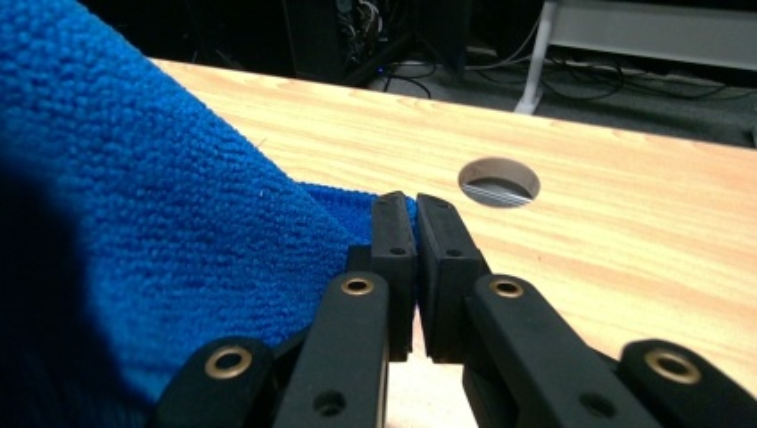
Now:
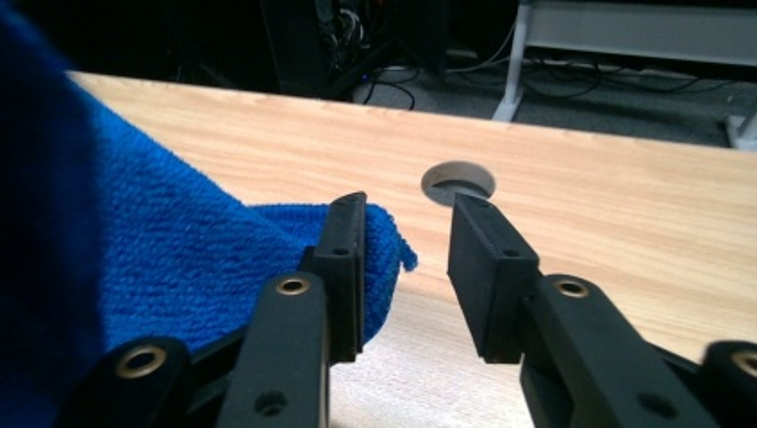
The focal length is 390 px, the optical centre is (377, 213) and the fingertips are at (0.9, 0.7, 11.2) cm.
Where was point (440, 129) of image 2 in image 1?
[476, 122]
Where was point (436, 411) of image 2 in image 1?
out of view
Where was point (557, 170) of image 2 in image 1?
[608, 171]
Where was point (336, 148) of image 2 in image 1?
[365, 138]
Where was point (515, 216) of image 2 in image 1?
[561, 220]
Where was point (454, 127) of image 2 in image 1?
[492, 121]
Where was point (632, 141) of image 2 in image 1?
[689, 143]
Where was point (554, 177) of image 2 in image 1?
[604, 179]
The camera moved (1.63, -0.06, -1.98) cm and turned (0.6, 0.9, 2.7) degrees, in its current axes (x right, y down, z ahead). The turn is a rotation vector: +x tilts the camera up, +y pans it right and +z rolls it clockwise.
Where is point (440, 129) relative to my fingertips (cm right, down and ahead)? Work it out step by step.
Match in image 1: (476, 122)
Lens distortion: small
Corrected for the turn = (476, 122) rotated by (-0.6, -0.9, -2.7) degrees = (465, 122)
Disparity in x = 465 - 440 = 25 px
Pixels from centre = 465 - 377 = 88 px
Depth = (focal length × move right - pixels from centre × move ahead) / disparity = (390 × 1.63 - 88 × (-1.98)) / 25 = (635.7 - (-174.24)) / 25 = 809.94 / 25 = 32.4 cm
Right of the camera = (x - centre x) × depth / focal length = (440 - 377) × 32.4 / 390 = 5.2 cm
Down from the camera = (y - centre y) × depth / focal length = (129 - 213) × 32.4 / 390 = -7.0 cm
Offset = (right, down, depth) - fingertips = (5.2, -7.0, 32.4) - (0.9, 0.7, 11.2) = (4.3, -7.7, 21.2) cm
Between the fingers? no
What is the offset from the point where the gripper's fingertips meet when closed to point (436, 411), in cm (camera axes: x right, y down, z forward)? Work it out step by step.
Match in image 1: out of view, so can't triangulate
Depth by eye ≈ 16.3 cm
Right of the camera = (x - centre x) × depth / focal length = (436 - 377) × 16.3 / 390 = 2.5 cm
Down from the camera = (y - centre y) × depth / focal length = (411 - 213) × 16.3 / 390 = 8.3 cm
Offset = (right, down, depth) - fingertips = (2.5, 8.3, 16.3) - (0.9, 0.7, 11.2) = (1.6, 7.6, 5.1) cm
Between the fingers? no
